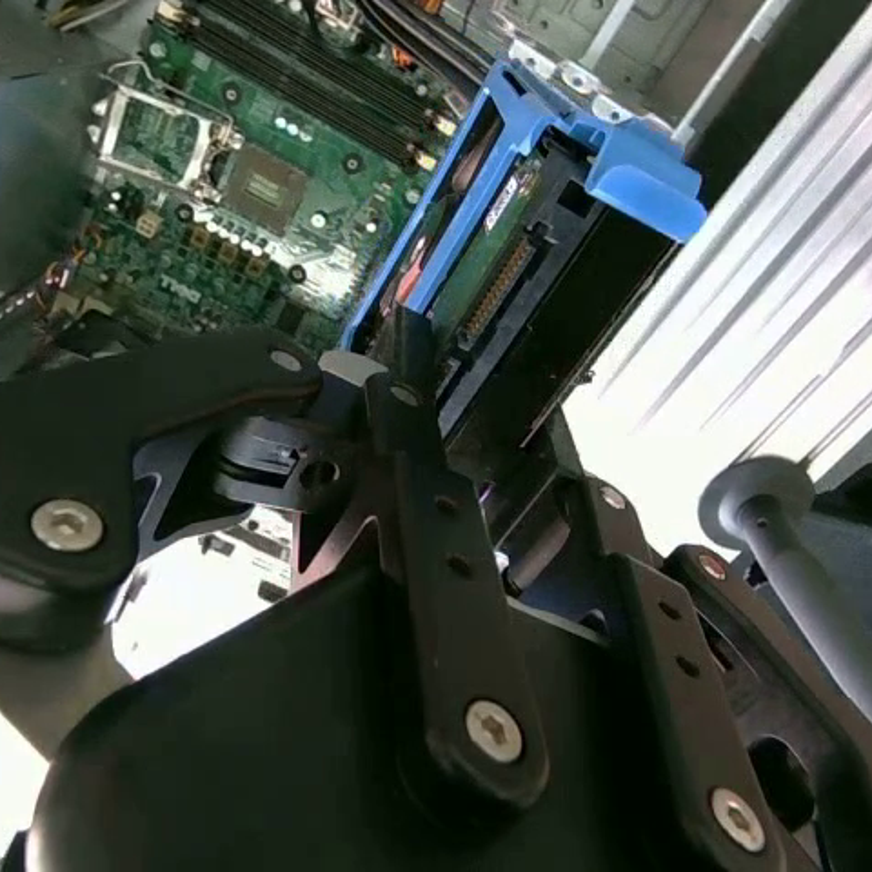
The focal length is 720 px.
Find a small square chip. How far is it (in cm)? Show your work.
Location: (266, 186)
Edge pixels: (231, 173), (297, 206)
Apparent size = sqrt((297 - 231)**2 + (206 - 173)**2) = 74 px
True size ~ 4.2 cm
Distance from the camera = focal length * true size / apparent size = 720 * 4.2 / 74 = 40.9 cm
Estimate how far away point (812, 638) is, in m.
0.454
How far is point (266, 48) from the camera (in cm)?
37.4
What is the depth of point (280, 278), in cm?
44.4
